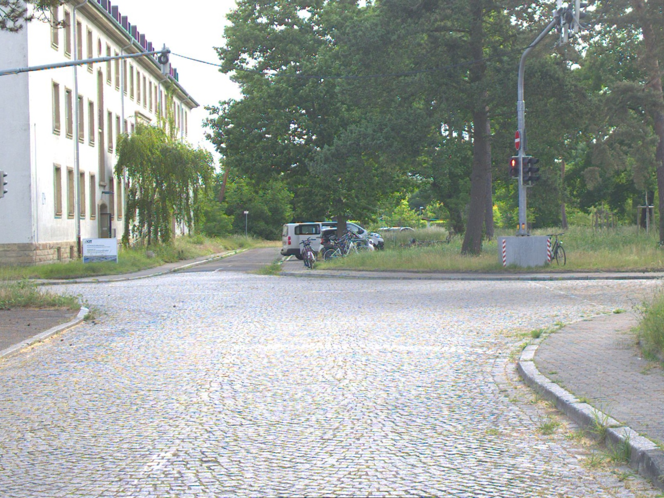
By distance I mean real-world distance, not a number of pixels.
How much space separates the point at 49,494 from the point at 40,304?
59.1 feet

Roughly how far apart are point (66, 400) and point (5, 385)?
1813 mm

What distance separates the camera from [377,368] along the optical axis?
1525 centimetres

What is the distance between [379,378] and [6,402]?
3.68 m

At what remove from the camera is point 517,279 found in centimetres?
3669

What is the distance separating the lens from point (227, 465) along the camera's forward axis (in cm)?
912

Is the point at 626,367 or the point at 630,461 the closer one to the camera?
the point at 630,461

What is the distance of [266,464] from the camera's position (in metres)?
9.22

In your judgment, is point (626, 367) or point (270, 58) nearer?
point (626, 367)

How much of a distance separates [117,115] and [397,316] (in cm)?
5080

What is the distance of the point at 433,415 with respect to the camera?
37.6 feet

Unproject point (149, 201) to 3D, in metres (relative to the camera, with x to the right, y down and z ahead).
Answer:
(-9.45, -2.41, 73.59)

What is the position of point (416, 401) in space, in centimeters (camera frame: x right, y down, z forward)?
(74, 132, 1242)

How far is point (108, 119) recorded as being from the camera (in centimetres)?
6921

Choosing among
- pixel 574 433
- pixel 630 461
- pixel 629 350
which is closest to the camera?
pixel 630 461

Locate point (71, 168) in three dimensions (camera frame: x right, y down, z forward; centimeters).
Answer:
(-1097, -338, 5998)

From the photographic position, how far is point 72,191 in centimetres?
5996

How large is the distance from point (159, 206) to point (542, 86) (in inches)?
1275

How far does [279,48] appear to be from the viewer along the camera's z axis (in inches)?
2505

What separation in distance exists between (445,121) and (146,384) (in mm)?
33215

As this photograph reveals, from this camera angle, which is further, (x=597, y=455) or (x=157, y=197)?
(x=157, y=197)

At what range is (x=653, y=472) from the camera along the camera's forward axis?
28.7 ft

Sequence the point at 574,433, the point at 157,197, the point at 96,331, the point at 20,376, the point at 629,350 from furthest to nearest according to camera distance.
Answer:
the point at 157,197
the point at 96,331
the point at 629,350
the point at 20,376
the point at 574,433
